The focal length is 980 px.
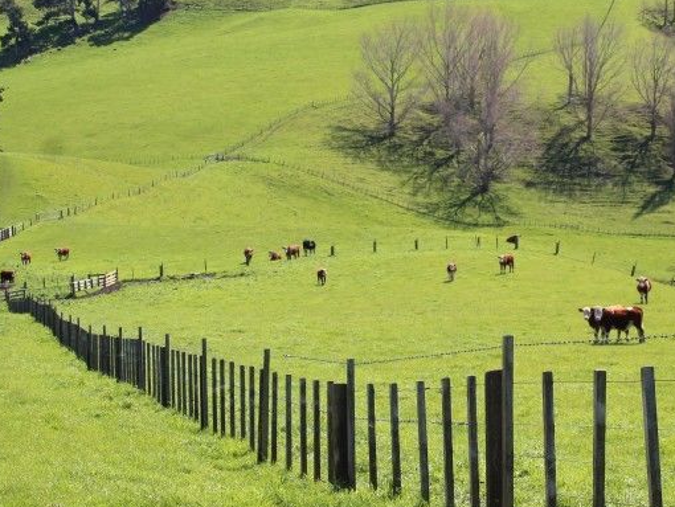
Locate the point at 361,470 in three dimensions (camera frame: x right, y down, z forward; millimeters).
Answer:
(368, 3256, 14663)

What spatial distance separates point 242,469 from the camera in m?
15.4

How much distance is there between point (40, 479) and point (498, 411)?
7.25 m

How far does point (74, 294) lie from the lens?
53664mm

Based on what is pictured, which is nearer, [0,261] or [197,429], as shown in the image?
[197,429]

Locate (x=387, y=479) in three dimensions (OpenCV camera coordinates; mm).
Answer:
(710, 3233, 13963)

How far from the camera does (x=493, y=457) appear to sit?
1061cm

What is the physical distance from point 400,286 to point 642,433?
3294 centimetres

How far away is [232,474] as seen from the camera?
1492cm

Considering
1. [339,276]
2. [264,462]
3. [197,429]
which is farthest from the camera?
[339,276]

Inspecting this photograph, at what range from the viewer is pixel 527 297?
156 ft

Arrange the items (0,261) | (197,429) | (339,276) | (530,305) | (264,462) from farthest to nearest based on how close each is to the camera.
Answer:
(0,261), (339,276), (530,305), (197,429), (264,462)

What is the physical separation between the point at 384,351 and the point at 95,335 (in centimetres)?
993

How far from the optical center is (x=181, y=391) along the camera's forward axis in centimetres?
2072

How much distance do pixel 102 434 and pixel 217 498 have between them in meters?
6.06

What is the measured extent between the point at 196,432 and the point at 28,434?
308cm

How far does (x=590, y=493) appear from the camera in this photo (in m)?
13.0

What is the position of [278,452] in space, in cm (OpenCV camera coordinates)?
(-100, 339, 1669)

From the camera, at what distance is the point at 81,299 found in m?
52.4

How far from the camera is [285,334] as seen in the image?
3785 cm

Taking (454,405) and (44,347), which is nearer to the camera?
(454,405)

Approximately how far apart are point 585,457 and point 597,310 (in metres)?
22.0
